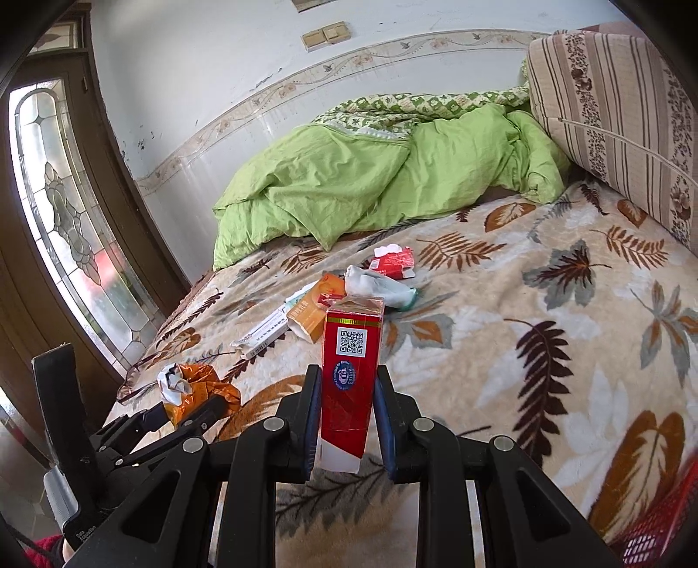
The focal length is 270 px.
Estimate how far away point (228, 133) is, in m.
0.843
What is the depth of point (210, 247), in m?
1.136
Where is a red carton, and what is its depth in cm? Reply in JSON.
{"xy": [354, 320], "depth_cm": 10.7}
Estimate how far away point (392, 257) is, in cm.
46.8
